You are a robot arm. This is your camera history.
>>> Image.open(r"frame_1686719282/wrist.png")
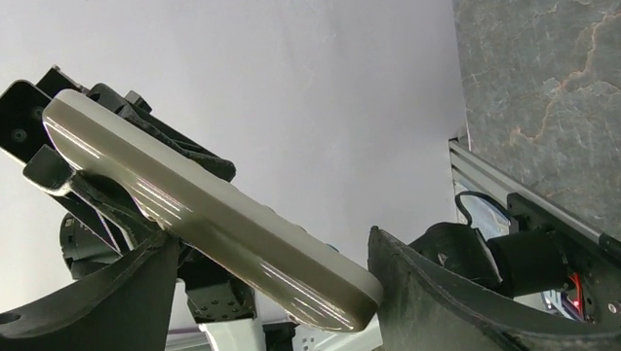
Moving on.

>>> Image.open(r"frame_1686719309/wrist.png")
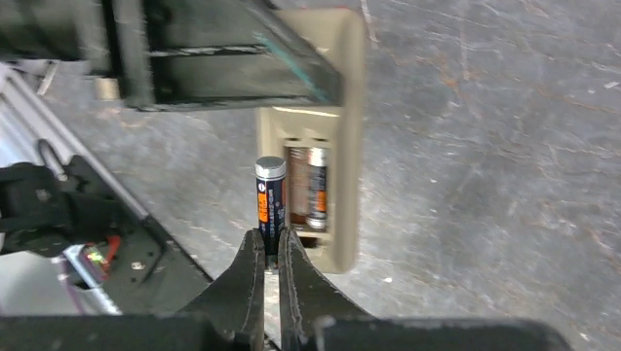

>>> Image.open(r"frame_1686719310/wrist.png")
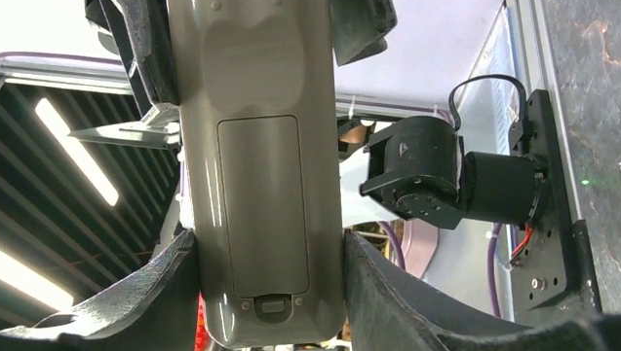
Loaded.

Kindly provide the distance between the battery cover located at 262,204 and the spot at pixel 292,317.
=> 0.039 m
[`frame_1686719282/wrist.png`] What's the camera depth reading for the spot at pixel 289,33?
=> 0.653 m
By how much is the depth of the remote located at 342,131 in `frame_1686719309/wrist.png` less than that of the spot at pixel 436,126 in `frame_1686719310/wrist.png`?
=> 0.182 m
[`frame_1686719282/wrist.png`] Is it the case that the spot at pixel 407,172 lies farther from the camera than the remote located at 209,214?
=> yes
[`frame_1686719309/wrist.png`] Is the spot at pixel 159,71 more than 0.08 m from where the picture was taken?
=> yes
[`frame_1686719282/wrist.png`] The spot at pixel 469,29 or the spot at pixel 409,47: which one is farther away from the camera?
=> the spot at pixel 409,47
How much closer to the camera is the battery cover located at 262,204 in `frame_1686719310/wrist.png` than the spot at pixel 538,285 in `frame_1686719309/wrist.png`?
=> 0.215 m
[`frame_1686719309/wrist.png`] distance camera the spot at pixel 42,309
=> 0.540 m
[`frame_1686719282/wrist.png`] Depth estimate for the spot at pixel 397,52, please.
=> 0.672 m
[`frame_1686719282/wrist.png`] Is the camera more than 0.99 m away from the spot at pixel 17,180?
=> no
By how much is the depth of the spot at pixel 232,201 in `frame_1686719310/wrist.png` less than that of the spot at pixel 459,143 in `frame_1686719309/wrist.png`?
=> 0.248 m
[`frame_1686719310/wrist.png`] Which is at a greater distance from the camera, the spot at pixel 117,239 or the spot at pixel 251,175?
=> the spot at pixel 117,239
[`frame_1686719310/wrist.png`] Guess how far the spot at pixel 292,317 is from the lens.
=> 0.134 m
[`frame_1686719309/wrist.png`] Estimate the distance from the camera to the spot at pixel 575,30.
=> 0.353 m
